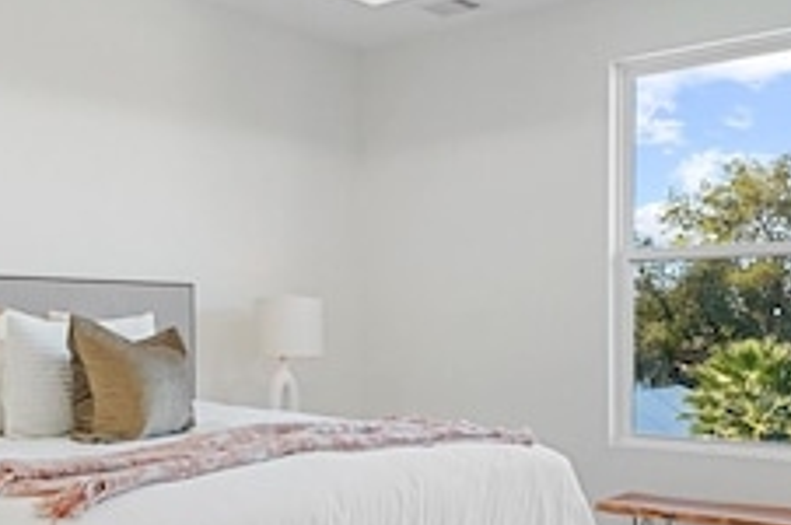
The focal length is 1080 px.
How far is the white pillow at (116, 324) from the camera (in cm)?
410.9
